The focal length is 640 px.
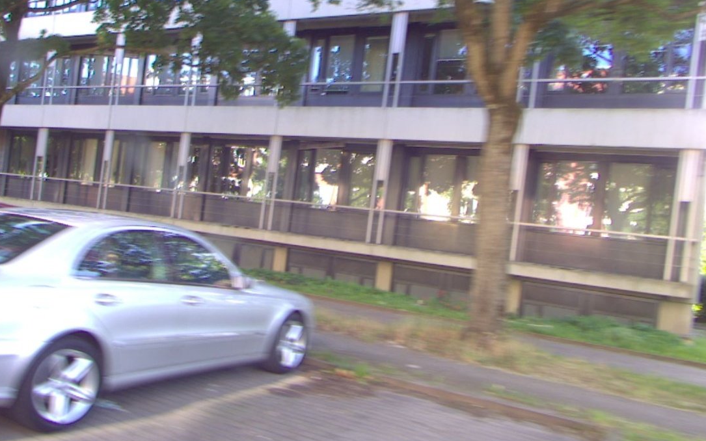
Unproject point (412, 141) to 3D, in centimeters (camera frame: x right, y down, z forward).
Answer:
(161, -213, 1839)

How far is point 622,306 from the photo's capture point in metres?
16.7

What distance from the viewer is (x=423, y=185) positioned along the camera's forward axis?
19622mm

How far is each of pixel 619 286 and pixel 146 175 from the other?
17099 mm

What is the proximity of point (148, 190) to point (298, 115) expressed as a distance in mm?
7725

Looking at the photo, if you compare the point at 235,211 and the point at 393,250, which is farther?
the point at 235,211

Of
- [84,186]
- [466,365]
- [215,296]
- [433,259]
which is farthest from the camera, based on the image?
[84,186]

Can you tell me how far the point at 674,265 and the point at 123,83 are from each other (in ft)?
65.9

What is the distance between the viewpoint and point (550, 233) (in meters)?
17.6

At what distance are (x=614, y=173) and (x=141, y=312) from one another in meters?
15.4

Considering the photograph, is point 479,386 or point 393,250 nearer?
point 479,386

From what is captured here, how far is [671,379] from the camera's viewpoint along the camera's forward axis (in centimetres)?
818

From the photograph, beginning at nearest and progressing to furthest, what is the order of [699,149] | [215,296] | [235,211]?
[215,296] < [699,149] < [235,211]

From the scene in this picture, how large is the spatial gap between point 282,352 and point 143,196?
1913cm

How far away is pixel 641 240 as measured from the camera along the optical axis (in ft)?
55.3

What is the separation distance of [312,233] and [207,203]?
4539 millimetres

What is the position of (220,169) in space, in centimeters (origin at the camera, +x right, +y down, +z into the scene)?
(-471, -173, 2250)

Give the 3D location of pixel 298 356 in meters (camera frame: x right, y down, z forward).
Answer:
(-0.60, 1.41, 6.83)

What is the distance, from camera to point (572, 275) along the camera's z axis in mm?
16040

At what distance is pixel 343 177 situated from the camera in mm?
20421

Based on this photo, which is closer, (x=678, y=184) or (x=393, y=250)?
(x=678, y=184)

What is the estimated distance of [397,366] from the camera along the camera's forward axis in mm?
7272

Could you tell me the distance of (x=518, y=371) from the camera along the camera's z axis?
7.86m
